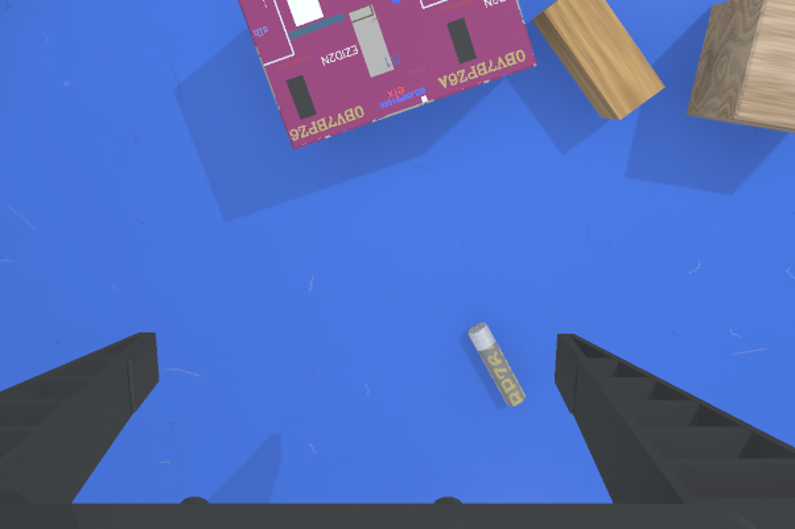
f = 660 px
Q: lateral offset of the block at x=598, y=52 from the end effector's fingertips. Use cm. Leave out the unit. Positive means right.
+9.6
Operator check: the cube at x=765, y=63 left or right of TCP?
right
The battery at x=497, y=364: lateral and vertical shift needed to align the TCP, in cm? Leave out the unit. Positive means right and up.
[+5.9, -7.1]
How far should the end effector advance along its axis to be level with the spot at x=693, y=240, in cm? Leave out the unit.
15.7
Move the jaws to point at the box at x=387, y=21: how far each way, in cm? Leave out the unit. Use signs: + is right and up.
[+0.7, +8.9]
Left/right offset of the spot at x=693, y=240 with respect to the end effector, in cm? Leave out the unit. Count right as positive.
+15.6
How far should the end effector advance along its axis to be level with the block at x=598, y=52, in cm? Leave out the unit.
13.1
